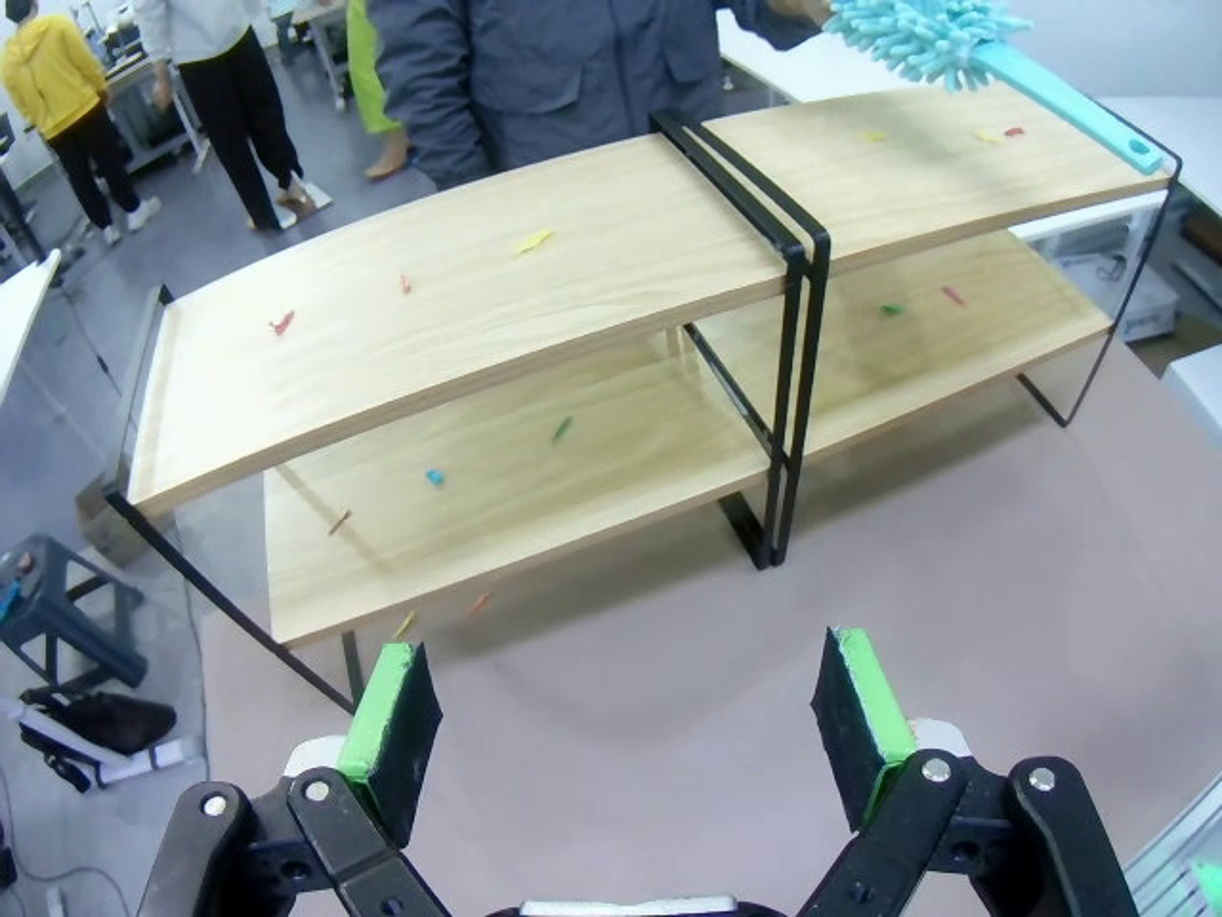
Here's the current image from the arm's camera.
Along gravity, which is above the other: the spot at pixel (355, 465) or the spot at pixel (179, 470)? the spot at pixel (179, 470)
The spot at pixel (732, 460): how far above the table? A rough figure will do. 16 cm
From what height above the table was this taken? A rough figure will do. 58 cm
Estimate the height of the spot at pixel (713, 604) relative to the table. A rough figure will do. 0 cm
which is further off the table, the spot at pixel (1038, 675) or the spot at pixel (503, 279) the spot at pixel (503, 279)
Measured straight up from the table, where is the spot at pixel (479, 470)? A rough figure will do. 16 cm
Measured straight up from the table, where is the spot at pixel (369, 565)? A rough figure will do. 16 cm
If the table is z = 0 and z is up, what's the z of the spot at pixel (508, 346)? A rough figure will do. 34 cm
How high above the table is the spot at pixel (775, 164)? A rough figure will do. 34 cm
